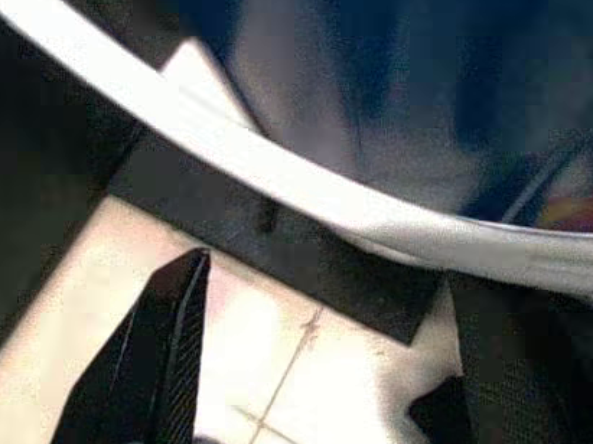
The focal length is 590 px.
**Which is nearer in depth, point x=165, y=287 or point x=111, y=234? Answer in JSON.**
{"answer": "point x=165, y=287"}

**What's the z-distance of point x=233, y=241 from the camera? Answer in cm. Answer in JSON.**
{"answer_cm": 71.5}

**How far from the camera would you say point x=80, y=388 is? Answer in cm. Answer in JSON.**
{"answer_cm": 7.5}

